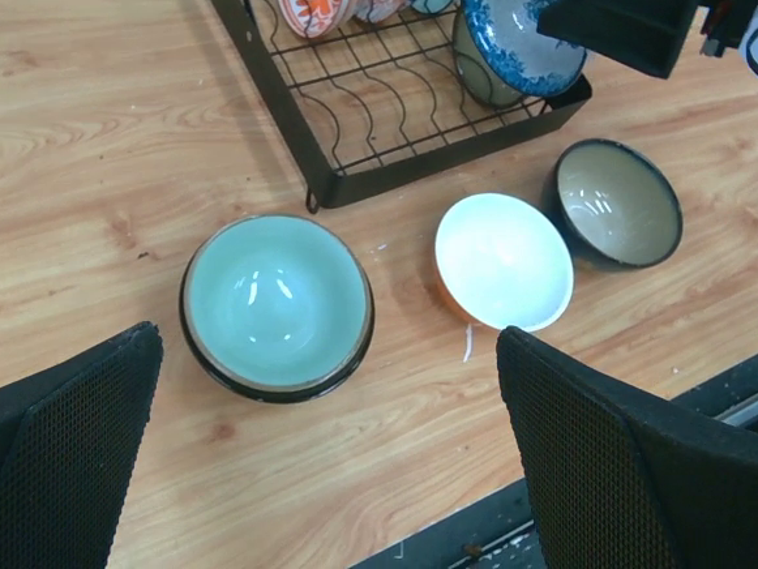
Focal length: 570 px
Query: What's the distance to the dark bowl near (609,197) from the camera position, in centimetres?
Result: 51.6
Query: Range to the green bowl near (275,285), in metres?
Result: 0.403
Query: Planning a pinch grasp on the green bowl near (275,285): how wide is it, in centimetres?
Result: 12.4
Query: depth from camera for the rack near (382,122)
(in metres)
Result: 0.531
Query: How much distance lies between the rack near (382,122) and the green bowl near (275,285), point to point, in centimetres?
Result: 21.5
